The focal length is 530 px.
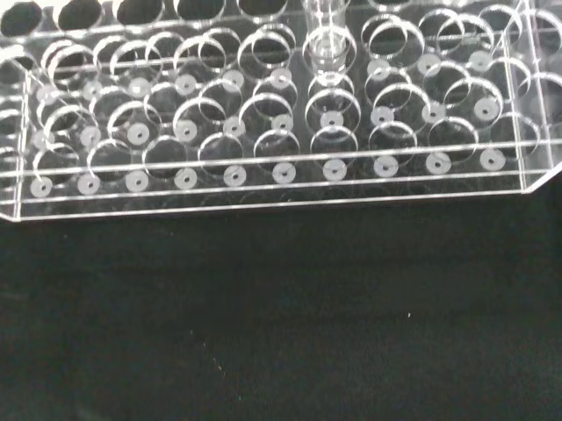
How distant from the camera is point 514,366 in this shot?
8.98 inches

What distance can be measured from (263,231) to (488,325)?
107 mm

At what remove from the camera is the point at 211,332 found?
0.24 m

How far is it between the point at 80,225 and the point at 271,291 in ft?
0.33

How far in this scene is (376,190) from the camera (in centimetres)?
24.9

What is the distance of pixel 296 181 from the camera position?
0.25 m

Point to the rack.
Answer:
(263, 131)

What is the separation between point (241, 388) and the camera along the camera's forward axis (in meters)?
0.24

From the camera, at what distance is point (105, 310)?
0.822 feet

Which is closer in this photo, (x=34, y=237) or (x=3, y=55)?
(x=3, y=55)

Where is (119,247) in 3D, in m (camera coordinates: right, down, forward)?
(-0.078, 0.017, 0.257)

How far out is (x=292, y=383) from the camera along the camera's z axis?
0.23 m

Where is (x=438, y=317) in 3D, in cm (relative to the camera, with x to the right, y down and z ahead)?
(6.8, 4.6, 23.6)

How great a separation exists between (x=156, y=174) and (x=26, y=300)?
85 mm

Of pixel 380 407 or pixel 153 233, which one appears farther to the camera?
pixel 153 233

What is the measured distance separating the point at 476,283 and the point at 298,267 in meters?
0.08

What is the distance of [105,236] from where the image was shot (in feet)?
0.85
